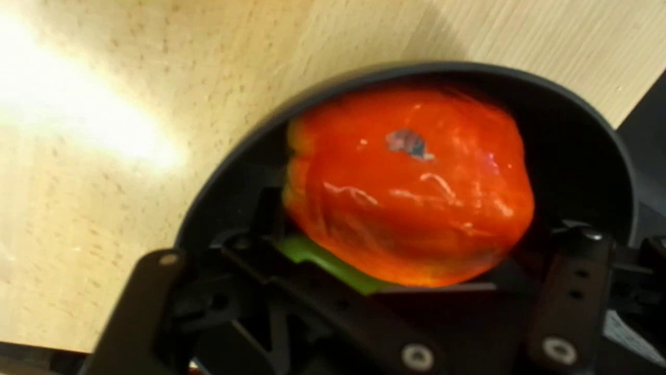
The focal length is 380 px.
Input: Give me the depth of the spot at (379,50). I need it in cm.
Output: About 15.9 cm from the camera.
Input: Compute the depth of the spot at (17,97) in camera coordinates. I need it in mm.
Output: Close to 148 mm.
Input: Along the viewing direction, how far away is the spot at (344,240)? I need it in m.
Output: The depth is 0.122 m.
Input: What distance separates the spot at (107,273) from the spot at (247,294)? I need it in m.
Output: Roughly 0.131 m in a straight line.
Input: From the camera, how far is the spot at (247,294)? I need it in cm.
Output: I'd say 10.6 cm.
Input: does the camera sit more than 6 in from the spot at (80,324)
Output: yes
